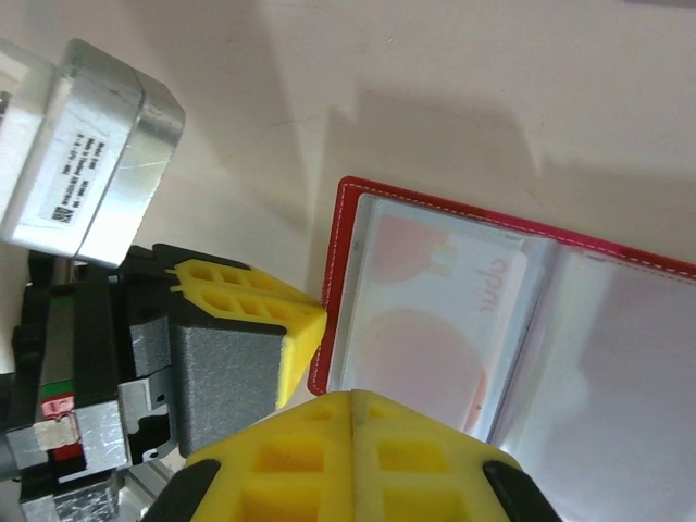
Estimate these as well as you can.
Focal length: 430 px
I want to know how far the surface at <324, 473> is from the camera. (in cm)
6 cm.
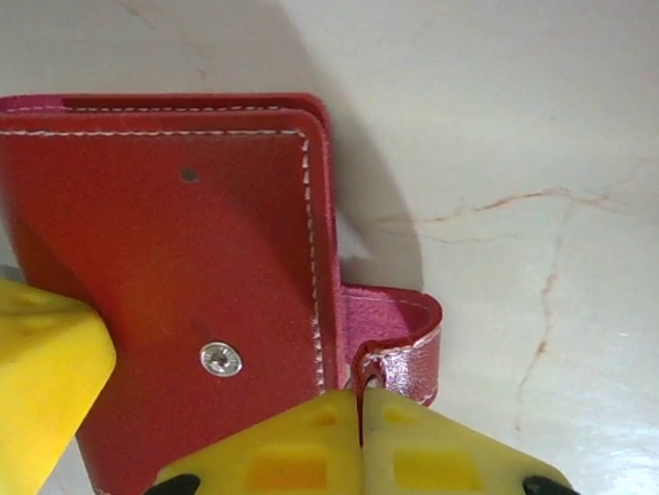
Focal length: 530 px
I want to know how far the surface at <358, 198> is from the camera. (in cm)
11 cm.
